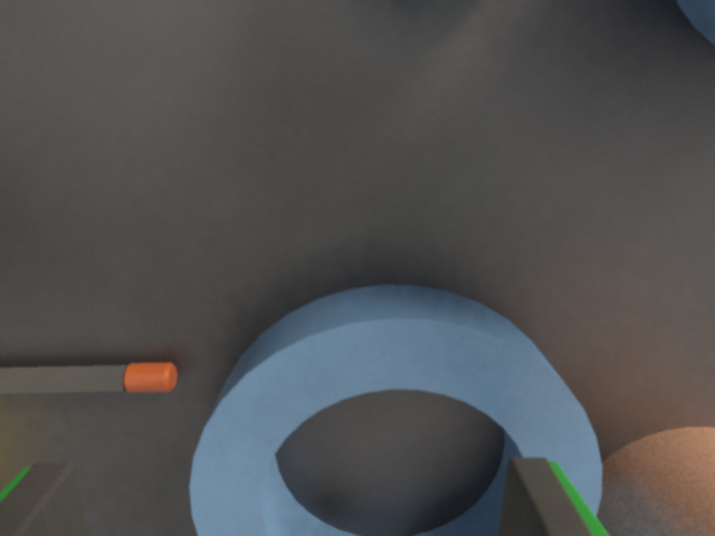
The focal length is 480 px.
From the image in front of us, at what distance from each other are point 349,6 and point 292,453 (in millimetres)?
134

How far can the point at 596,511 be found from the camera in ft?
0.45

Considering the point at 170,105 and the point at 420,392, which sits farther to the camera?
the point at 420,392

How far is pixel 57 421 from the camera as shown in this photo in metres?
0.15

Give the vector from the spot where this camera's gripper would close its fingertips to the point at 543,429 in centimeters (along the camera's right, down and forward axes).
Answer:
(6.4, -1.2, 1.6)

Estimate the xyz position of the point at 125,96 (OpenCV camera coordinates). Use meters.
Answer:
(-0.060, -0.044, 0.123)

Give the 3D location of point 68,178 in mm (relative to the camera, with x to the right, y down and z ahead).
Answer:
(-78, -24, 129)

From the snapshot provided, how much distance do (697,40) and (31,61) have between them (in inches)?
6.61

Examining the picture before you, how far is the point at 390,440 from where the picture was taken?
0.16 m

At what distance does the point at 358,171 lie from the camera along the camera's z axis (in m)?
0.13

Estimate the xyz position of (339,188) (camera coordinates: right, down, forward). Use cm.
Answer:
(-0.5, -2.2, 13.1)

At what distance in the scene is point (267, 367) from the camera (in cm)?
12.1

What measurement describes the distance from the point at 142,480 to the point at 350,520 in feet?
0.24

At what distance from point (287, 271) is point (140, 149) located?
0.168ft

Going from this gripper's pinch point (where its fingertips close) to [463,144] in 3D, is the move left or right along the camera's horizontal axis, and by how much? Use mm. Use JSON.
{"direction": "right", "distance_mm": 42}

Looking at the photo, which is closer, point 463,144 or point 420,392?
point 463,144

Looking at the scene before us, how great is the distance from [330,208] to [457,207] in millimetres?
35

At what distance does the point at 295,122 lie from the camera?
125 mm

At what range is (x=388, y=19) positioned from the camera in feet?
0.39

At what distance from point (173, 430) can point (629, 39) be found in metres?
0.17

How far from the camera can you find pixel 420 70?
0.12m

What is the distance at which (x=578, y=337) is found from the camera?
14.6 centimetres

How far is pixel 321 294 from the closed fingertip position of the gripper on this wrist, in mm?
56
